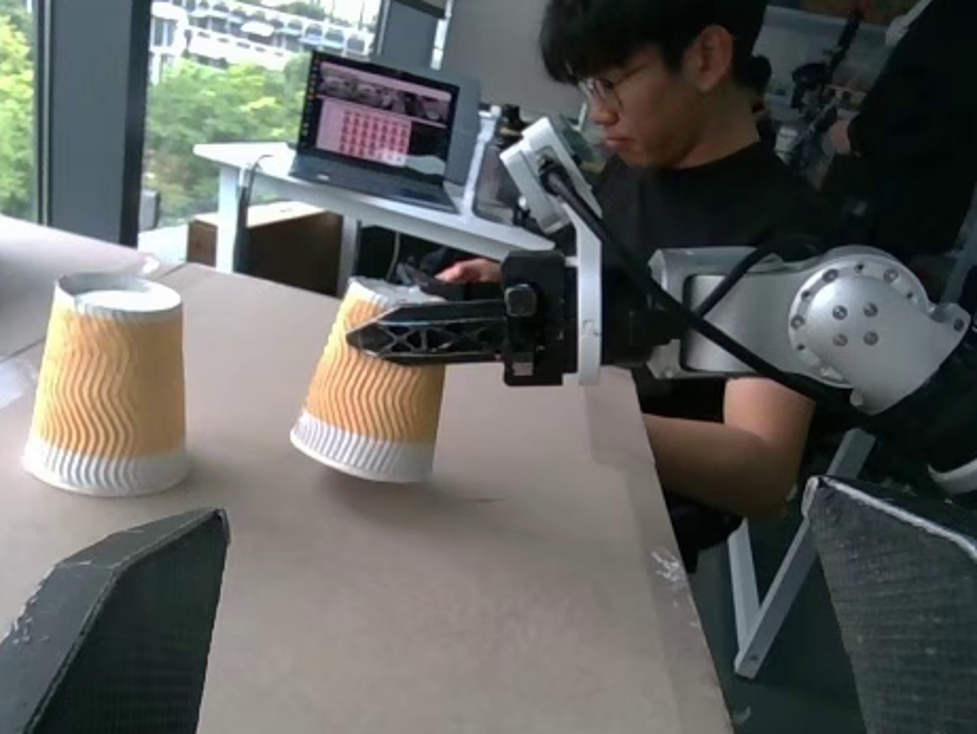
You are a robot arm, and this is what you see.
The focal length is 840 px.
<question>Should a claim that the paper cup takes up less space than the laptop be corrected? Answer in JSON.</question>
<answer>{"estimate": "no"}</answer>
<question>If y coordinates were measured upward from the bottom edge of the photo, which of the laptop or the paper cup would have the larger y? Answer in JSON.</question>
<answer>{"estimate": "the laptop"}</answer>
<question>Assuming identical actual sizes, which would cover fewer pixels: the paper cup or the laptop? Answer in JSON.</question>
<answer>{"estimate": "the laptop"}</answer>
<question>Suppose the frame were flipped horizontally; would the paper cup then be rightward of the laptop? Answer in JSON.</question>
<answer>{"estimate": "yes"}</answer>
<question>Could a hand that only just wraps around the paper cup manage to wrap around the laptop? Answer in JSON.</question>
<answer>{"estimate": "no"}</answer>
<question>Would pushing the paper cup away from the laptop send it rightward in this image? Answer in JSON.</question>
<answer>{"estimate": "no"}</answer>
